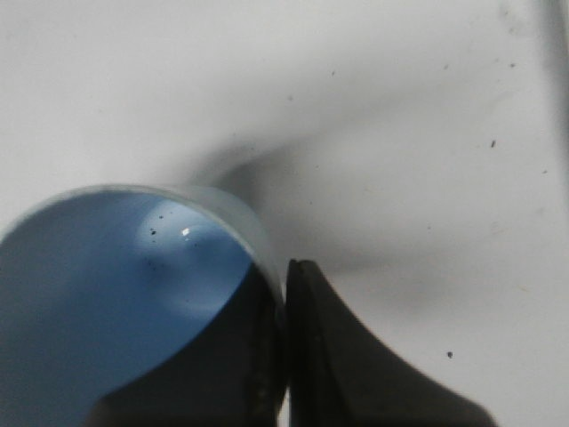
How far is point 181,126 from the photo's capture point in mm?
187

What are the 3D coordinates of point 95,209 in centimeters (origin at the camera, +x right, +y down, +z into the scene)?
(-6.7, 0.6, 15.4)

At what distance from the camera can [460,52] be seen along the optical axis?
178mm

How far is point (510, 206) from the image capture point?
7.34 inches

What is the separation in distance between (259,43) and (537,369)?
18.8 cm

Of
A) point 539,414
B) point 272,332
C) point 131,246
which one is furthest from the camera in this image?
point 539,414

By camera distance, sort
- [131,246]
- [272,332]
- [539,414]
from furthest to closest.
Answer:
1. [539,414]
2. [131,246]
3. [272,332]

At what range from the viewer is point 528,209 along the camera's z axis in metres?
0.186

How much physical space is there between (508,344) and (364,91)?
129mm

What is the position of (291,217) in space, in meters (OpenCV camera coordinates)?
(0.003, 0.010, 0.191)

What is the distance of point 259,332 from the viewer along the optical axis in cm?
8.4

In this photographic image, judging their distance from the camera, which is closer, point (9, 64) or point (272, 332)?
point (272, 332)

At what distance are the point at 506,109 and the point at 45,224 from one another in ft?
0.578

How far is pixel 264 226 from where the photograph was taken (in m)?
0.192

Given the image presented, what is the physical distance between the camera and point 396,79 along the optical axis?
0.593ft

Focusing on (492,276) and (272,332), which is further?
(492,276)

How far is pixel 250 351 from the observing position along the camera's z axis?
0.249ft

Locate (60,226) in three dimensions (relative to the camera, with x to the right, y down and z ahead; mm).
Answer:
(-72, 10, 140)

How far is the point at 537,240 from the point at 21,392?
0.195m

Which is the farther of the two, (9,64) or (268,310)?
(9,64)

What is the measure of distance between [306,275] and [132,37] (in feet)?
0.429

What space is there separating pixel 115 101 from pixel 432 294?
0.528 feet

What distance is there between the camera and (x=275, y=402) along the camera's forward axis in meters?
0.070
